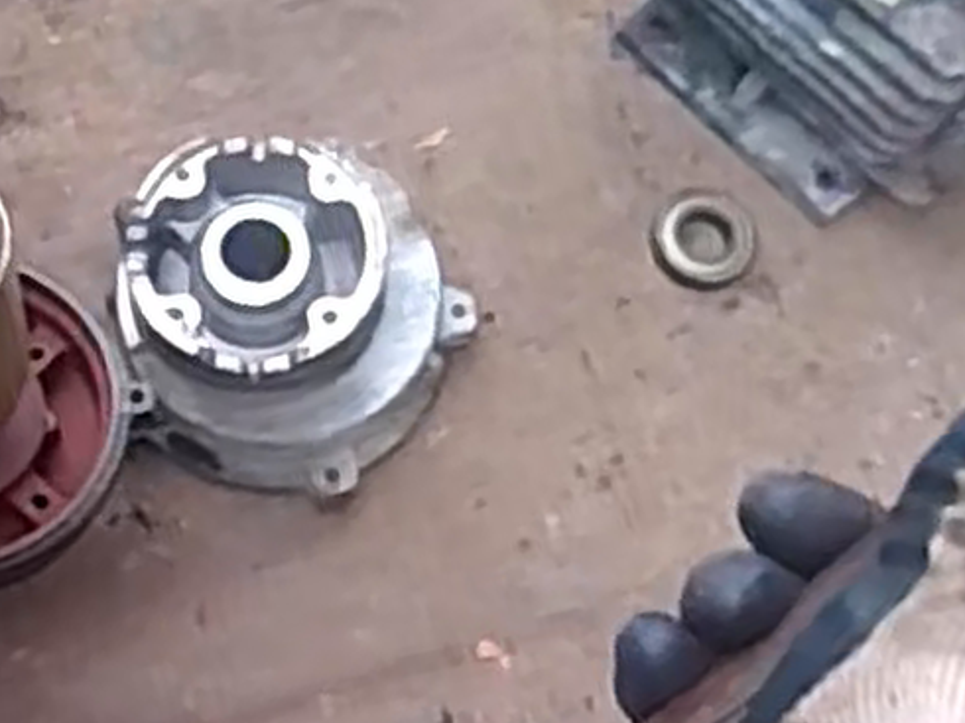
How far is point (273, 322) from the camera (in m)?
0.786
